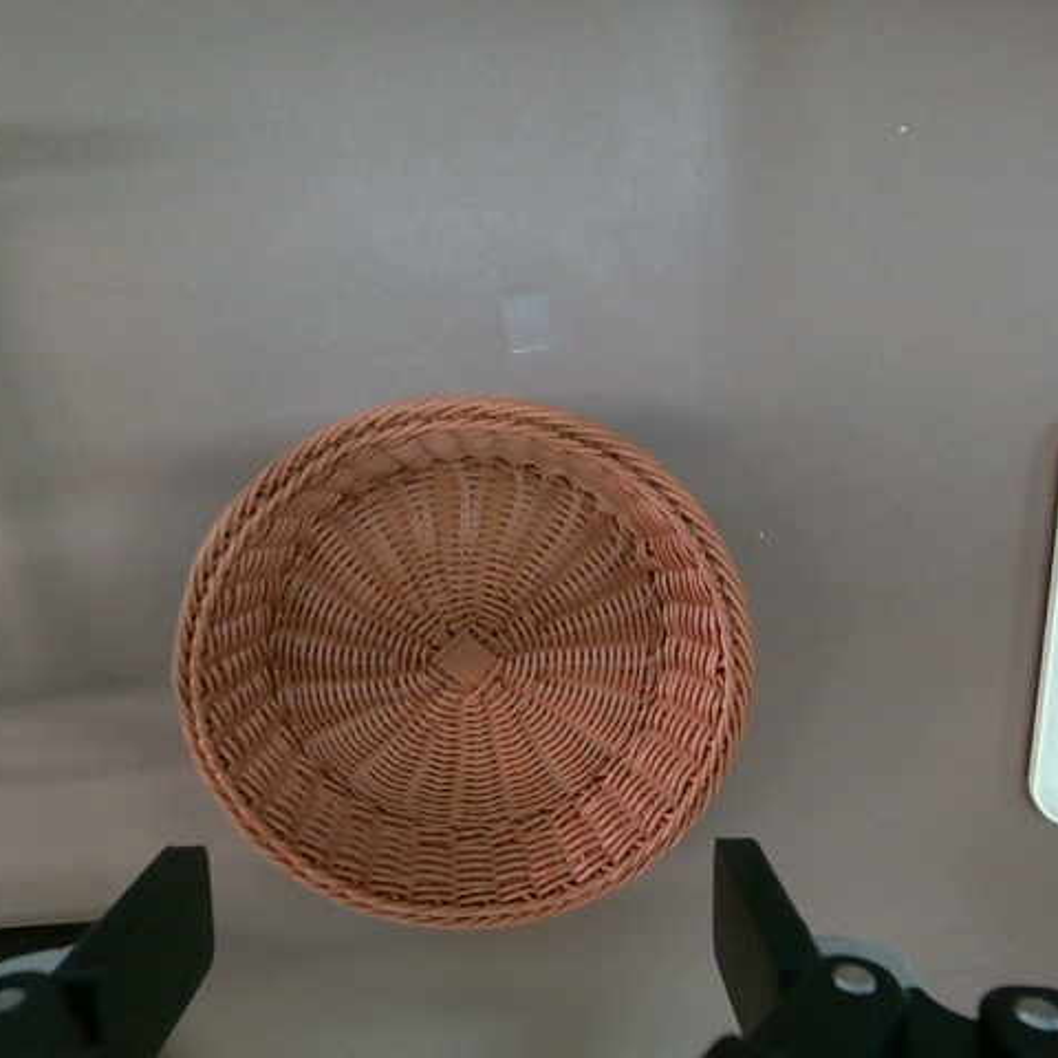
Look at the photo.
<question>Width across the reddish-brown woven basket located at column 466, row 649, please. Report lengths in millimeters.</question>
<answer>291 mm, roughly.</answer>
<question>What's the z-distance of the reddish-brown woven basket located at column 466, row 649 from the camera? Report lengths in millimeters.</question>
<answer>Its depth is about 476 mm.</answer>
